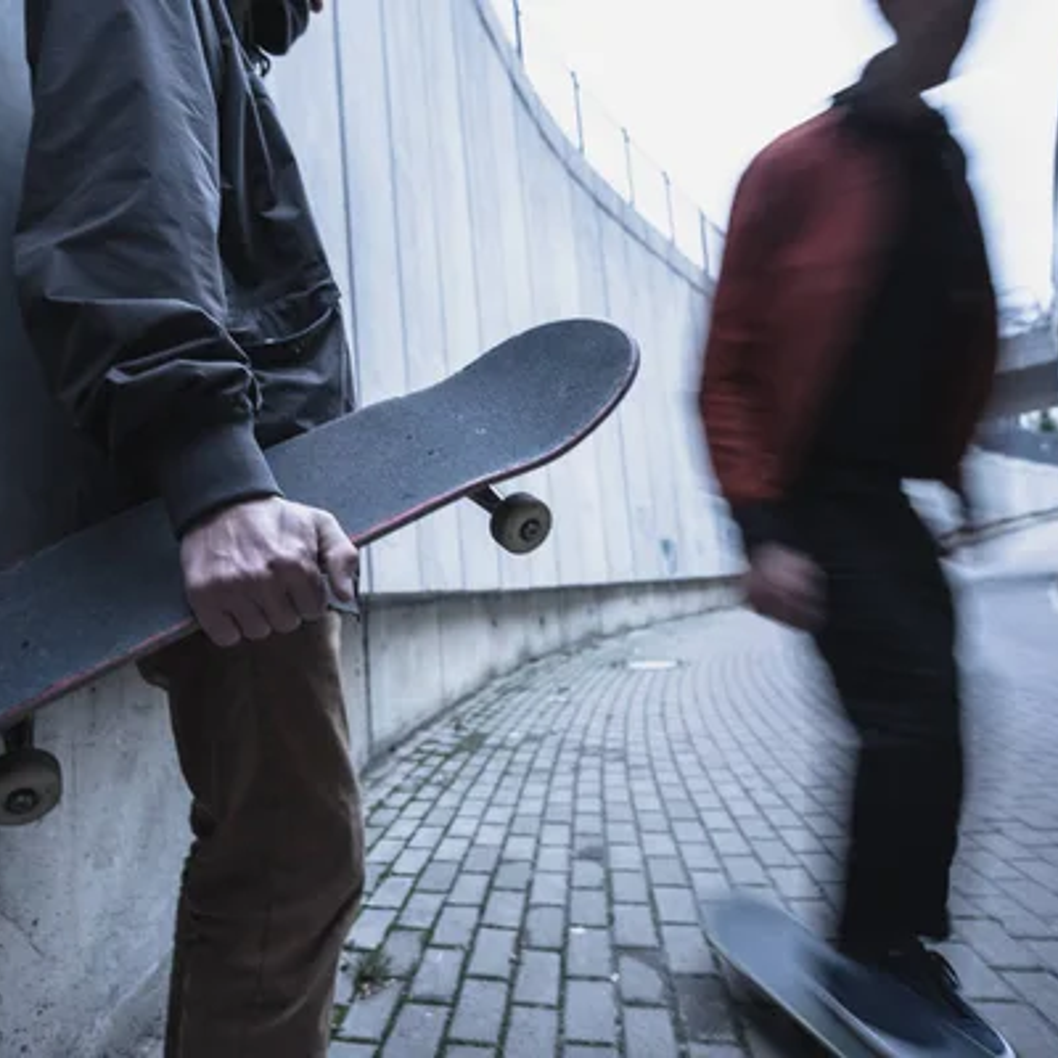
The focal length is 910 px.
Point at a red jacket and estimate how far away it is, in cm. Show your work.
Position in the image: (815, 308)
Edge pixels: (747, 535), (842, 107)
Span in pixels = √((842 − 747)² + (535 − 107)²) = 438 px
Actual span ≈ 80.8 cm
Depth = focal length × actual span / span in pixels = 910 × 80.8 / 438 = 167.9 cm
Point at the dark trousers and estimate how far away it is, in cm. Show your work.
Position in the image: (892, 704)
Edge pixels: (871, 482), (913, 937)
Span in pixels = √((913 − 871)² + (937 − 482)²) = 457 px
Actual span ≈ 78.9 cm
Depth = focal length × actual span / span in pixels = 910 × 78.9 / 457 = 157.1 cm
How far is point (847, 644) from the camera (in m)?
1.573
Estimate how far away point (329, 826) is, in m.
1.330
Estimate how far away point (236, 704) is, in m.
1.313
